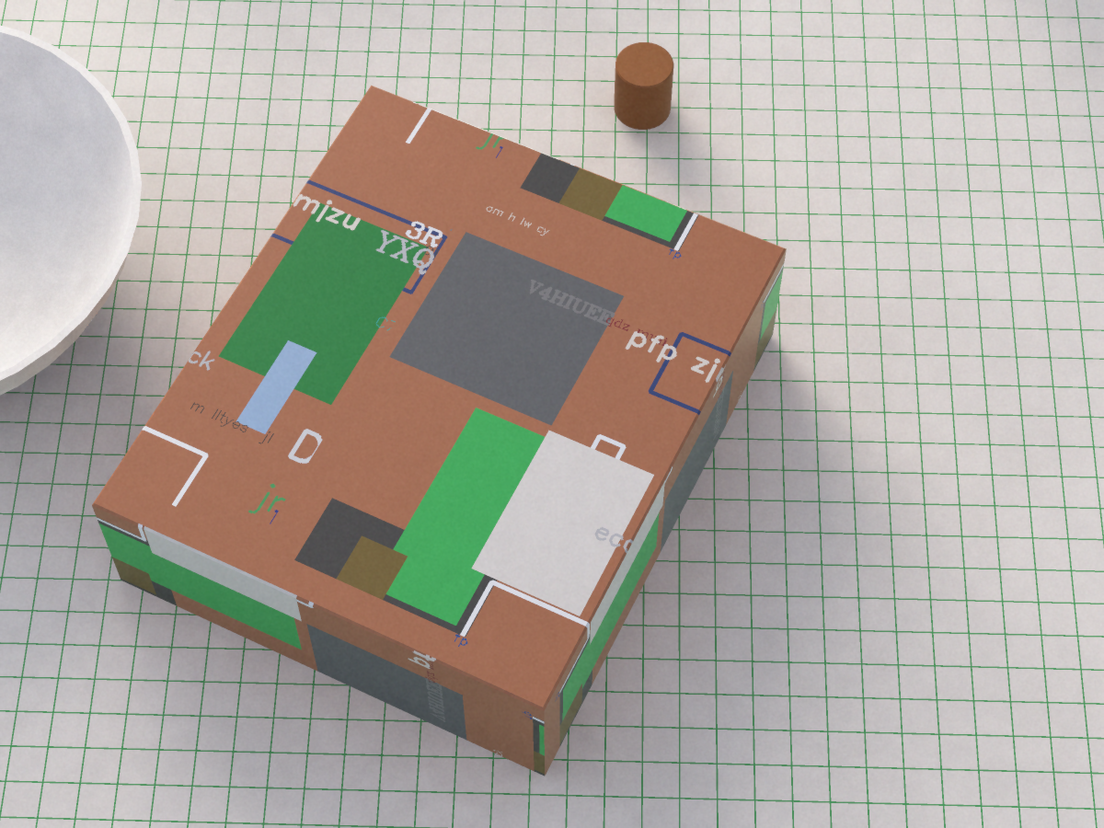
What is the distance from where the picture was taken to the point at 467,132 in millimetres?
825

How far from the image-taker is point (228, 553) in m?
0.739

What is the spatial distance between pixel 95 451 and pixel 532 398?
0.174 m

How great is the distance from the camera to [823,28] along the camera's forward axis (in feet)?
3.037

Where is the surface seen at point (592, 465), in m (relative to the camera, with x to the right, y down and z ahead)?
(0.014, 0.017, 0.755)

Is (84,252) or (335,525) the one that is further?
(84,252)

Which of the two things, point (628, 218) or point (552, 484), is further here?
point (628, 218)

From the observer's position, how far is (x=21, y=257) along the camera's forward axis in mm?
865

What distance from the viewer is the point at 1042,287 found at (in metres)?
0.862

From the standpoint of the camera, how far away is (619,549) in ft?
2.425

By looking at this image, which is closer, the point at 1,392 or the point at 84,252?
the point at 1,392

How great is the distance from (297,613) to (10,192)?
0.241 metres

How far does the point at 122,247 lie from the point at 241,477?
108 mm

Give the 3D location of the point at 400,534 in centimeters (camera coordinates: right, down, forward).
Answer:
(-5.0, 4.0, 74.2)

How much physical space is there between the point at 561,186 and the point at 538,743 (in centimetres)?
20.7

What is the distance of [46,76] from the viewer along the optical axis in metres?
0.857

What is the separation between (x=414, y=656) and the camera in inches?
28.53

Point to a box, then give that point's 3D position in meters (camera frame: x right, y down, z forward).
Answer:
(446, 423), at (-0.036, 0.003, 0.763)
